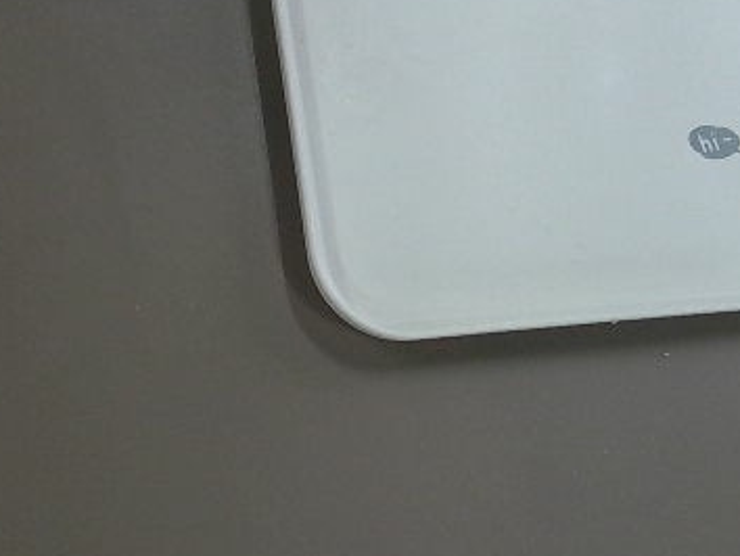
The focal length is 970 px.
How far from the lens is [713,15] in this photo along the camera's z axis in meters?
0.463

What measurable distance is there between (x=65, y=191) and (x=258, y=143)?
0.238 ft

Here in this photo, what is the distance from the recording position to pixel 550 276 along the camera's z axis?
390 millimetres

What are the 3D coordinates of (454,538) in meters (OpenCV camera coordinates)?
(0.030, 0.092, 0.347)

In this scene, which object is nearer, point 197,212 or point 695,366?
point 197,212

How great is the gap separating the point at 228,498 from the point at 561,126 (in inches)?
8.19

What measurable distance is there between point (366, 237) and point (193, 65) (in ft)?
0.298

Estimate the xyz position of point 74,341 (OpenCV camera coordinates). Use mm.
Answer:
(-97, 21, 317)

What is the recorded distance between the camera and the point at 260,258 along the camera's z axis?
13.71 inches

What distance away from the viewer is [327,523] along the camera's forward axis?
33.1 centimetres

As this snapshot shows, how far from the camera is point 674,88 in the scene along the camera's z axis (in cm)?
44.1

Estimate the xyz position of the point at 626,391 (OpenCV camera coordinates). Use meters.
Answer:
(0.101, 0.045, 0.390)

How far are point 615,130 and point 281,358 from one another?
18.4 cm

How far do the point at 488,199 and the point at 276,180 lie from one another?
87mm

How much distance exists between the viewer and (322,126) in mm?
370

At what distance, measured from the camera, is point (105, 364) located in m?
0.318

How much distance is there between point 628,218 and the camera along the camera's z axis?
1.353ft

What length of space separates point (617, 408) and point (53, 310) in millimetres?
217

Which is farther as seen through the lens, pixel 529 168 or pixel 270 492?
pixel 529 168

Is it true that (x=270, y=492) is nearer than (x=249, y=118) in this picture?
Yes

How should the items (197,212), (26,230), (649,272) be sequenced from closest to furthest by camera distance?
1. (26,230)
2. (197,212)
3. (649,272)

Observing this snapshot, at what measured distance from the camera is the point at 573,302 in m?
0.391

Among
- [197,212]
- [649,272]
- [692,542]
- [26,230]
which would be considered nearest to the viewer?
[26,230]
